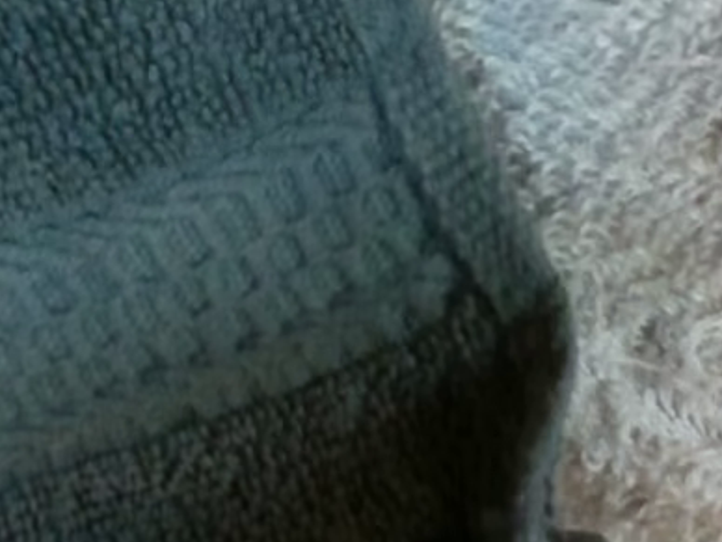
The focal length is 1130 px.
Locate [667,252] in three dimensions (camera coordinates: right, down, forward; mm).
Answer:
(34, -2, 124)

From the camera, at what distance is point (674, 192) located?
122mm

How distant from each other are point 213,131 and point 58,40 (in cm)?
1.9

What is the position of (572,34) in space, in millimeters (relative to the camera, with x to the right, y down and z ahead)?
(22, -25, 117)

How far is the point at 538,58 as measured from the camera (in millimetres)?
118

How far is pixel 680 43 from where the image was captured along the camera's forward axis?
116 mm

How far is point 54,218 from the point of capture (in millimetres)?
136

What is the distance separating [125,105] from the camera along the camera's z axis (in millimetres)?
132

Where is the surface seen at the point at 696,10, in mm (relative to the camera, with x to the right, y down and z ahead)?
(34, -27, 115)

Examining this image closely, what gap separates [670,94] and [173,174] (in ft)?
0.187

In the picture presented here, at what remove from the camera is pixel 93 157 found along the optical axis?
0.439 ft

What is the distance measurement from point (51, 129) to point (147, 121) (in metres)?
0.011

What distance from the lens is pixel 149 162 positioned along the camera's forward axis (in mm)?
134

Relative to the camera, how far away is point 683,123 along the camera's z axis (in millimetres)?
119

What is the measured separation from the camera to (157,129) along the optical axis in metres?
0.133
